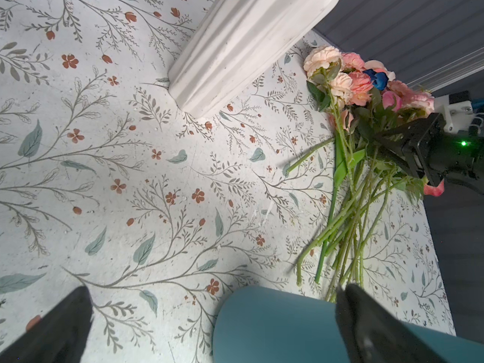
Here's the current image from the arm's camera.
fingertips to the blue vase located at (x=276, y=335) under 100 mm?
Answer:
no
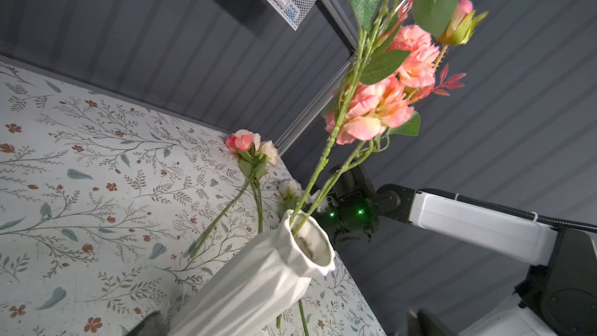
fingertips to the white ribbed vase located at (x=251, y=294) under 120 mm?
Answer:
no
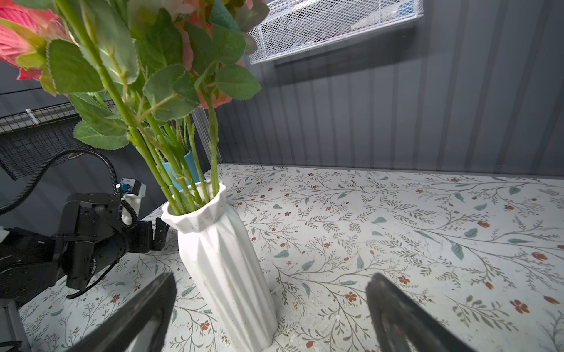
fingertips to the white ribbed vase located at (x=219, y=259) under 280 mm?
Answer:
yes
